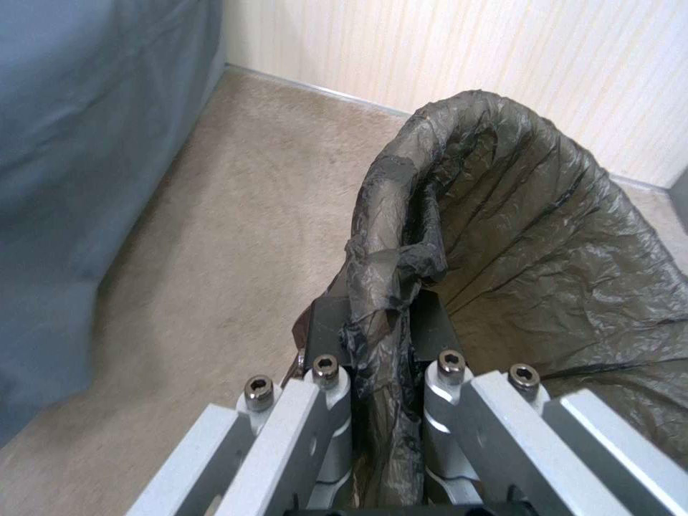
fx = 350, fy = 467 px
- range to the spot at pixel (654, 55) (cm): 76
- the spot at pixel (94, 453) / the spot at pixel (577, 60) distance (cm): 104
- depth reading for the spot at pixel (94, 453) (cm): 41
